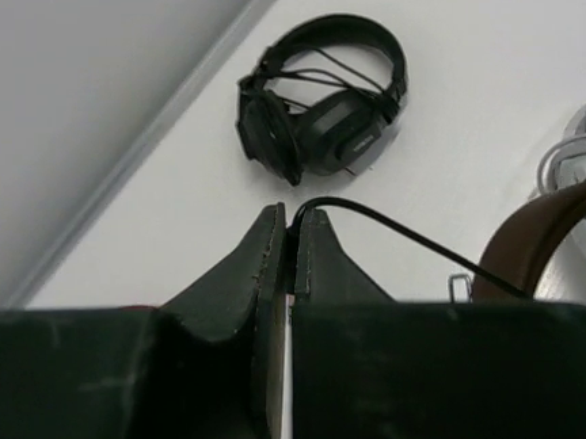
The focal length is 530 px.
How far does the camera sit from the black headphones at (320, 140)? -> 46.8 cm
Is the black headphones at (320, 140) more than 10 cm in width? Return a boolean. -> True
